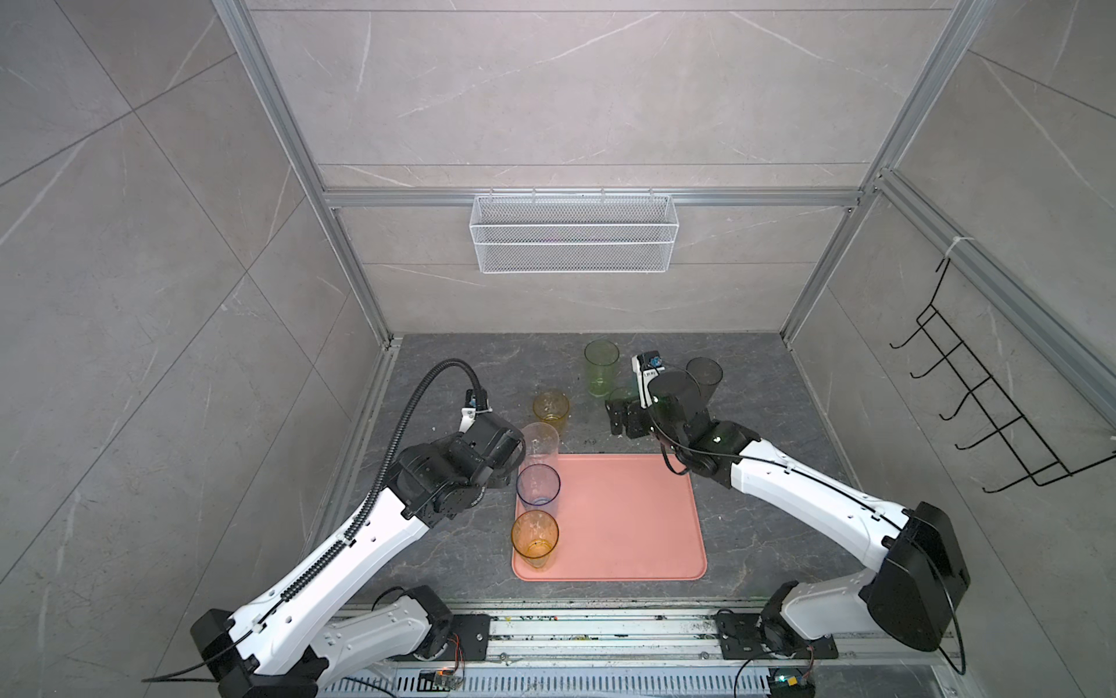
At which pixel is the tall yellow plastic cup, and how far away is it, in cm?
(536, 537), 83.7 cm
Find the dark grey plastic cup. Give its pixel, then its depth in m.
(704, 379), 0.942 m
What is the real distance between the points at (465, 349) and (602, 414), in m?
0.44
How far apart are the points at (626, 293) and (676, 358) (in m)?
0.23
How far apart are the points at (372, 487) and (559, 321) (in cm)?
85.2
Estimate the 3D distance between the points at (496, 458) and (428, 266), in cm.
72.3
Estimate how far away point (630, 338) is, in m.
1.24
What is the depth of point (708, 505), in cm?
91.2
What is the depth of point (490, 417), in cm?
52.5
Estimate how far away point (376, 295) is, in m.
1.18
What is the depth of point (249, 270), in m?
0.75
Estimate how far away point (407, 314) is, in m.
1.22
